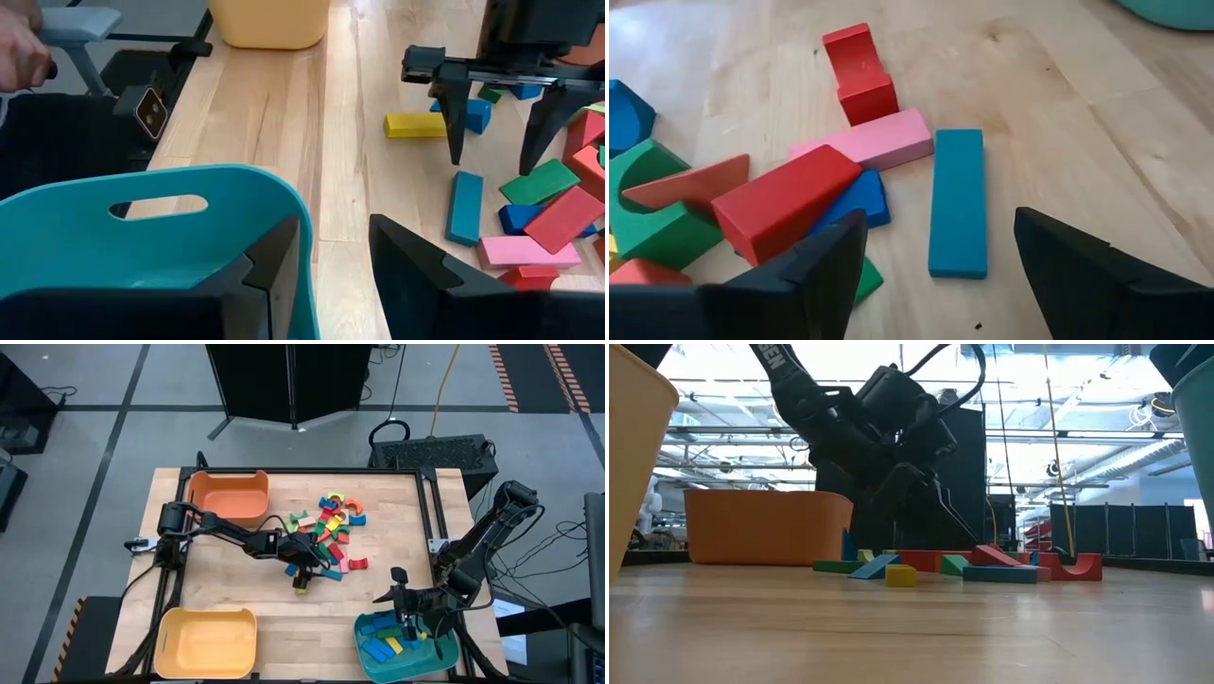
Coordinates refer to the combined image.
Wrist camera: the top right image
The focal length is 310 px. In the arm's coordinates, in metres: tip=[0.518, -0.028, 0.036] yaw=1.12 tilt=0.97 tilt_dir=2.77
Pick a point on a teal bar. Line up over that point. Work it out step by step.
Teal bar: pixel (958, 202)
Going straight down, the gripper lands at: (945, 250)
Gap right in the image ≈ 0.007 m
Gap up in the image ≈ 0.021 m
Image right, in the arm's axes = (cos(yaw), sin(yaw)) = (cos(1.12), sin(1.12)) = (0.436, 0.900)
Image up, in the arm's axes = (-sin(yaw), cos(yaw)) = (-0.900, 0.436)
Move = gap right * image right + gap up * image up = 0.007 * (0.436, 0.900) + 0.021 * (-0.900, 0.436) = (-0.016, 0.015) m
Target = tip + move = (0.518, -0.028) + (-0.016, 0.015) = (0.502, -0.013) m
Distance to move = sqrt((-0.016)^2 + 0.015^2) = 0.022 m
Lined up to begin with (within 0.02 m)? 0.022 >= 0.02, so no
